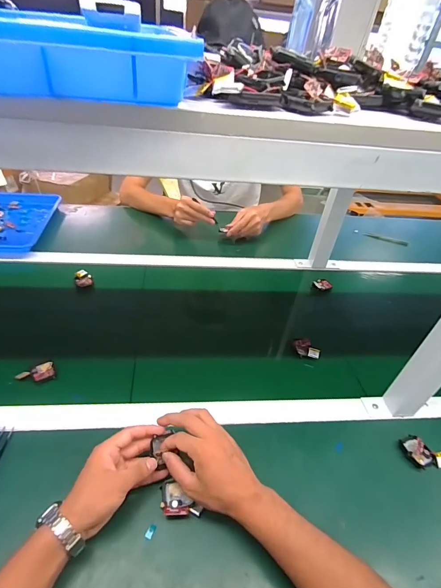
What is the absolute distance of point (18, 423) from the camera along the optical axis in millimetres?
464

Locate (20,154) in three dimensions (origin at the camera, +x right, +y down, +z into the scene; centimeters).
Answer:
(-17.0, -11.8, 28.4)

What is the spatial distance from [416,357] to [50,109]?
0.545 meters

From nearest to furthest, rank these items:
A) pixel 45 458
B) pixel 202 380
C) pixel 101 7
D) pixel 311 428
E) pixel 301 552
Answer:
pixel 101 7
pixel 301 552
pixel 45 458
pixel 311 428
pixel 202 380

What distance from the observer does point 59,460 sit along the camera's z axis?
44.4 cm

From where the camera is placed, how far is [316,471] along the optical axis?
1.534ft

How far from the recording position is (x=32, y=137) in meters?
0.276

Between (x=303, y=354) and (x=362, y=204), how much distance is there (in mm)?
2176

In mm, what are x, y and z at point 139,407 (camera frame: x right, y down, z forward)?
(-130, 184, 517)

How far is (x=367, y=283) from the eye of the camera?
87.5 centimetres

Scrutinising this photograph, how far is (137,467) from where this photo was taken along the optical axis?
0.387m

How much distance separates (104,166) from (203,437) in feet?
1.031

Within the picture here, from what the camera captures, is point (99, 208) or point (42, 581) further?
point (99, 208)

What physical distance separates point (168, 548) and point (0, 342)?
94.0 centimetres

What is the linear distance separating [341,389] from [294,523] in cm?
28.5

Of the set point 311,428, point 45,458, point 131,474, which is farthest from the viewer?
point 311,428

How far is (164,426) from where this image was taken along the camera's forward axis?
0.425m

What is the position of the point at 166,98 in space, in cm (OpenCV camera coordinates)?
(-4.3, -15.4, 26.9)

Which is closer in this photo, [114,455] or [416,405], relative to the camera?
[114,455]

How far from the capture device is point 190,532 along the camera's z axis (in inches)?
15.10

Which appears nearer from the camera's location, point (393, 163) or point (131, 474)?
point (393, 163)

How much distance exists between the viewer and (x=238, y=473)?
375mm

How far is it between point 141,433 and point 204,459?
0.094 metres
